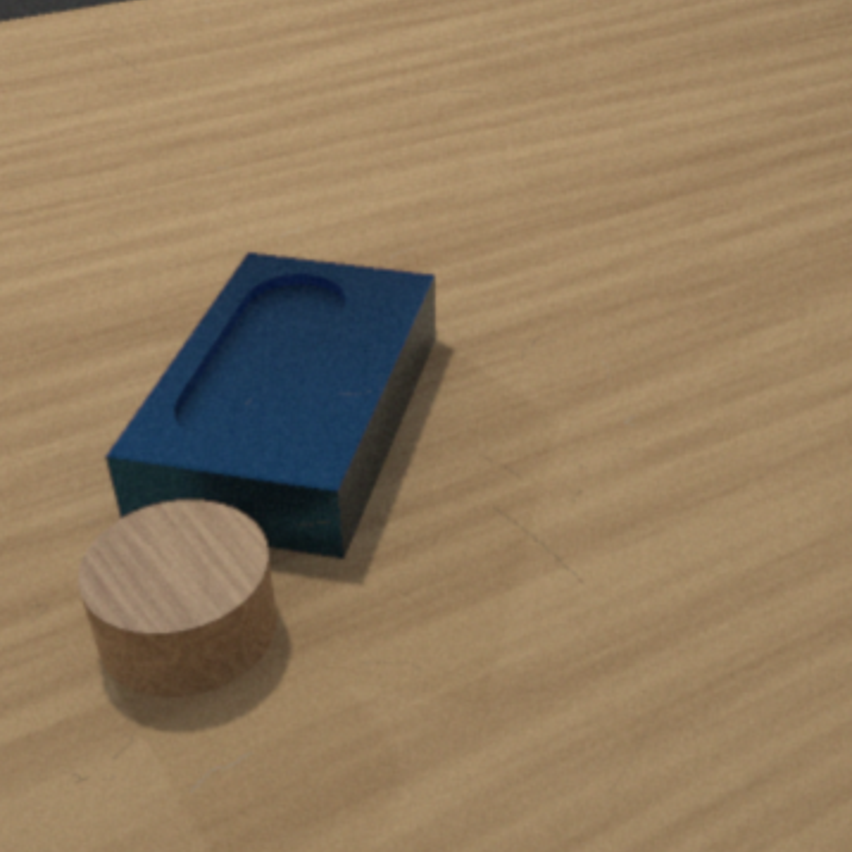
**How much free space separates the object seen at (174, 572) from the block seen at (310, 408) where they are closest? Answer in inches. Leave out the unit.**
0.3

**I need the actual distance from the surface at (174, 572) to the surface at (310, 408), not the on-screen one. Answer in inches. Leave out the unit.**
2.5

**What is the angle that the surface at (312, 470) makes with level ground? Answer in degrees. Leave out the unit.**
0

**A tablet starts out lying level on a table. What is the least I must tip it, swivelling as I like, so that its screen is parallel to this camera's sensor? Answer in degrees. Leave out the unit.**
51

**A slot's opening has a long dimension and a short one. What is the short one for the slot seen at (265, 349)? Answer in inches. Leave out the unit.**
1.2

